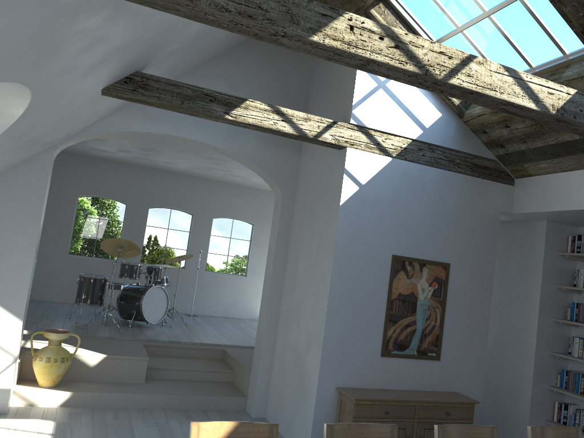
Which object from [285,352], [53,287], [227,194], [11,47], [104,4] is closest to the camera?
[11,47]

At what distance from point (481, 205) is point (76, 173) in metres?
7.85

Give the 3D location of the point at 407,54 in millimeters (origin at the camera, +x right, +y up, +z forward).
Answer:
(699, 996, 3060)

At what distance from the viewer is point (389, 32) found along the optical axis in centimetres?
302

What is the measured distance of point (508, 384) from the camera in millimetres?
6203

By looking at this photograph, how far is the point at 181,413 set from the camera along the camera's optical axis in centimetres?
576

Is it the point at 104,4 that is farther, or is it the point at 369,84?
the point at 369,84

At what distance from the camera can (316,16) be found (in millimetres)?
2841

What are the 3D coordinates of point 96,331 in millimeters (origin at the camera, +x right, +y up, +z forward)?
(-2844, -1632, 7365)

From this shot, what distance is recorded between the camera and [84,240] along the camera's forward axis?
33.6ft

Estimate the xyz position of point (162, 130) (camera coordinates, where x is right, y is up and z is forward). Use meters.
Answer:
(-1.45, 0.99, 5.69)

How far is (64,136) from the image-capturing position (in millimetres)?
5115

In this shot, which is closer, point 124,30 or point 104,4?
point 104,4

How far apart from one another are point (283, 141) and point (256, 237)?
5449mm

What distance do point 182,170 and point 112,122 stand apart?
16.2ft

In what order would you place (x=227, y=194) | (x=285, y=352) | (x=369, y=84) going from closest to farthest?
1. (x=369, y=84)
2. (x=285, y=352)
3. (x=227, y=194)

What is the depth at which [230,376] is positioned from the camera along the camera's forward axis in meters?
6.88

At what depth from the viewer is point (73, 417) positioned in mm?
5177

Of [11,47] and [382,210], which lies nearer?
[11,47]

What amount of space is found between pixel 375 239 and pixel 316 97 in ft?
6.50

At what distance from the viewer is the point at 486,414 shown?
21.1 feet

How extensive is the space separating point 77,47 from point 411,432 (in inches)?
171

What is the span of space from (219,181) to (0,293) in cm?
646
